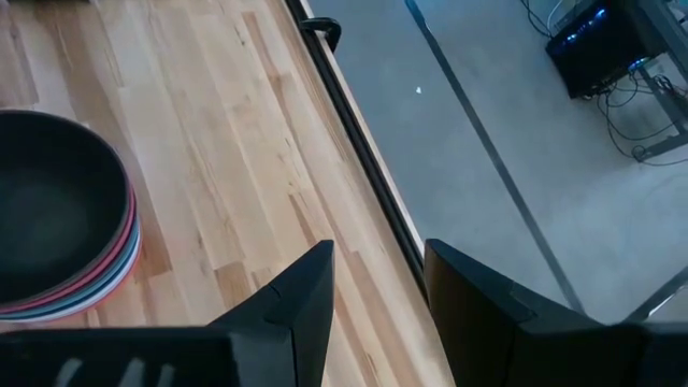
Query: Does the TCP fall short of the black bowl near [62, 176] after 28 centimetres along its heading?
Result: nope
Query: Which way is the black bowl from the fingertips, left or right, and how far? (in centimeters) Use signs: + is left.
Result: +28.8
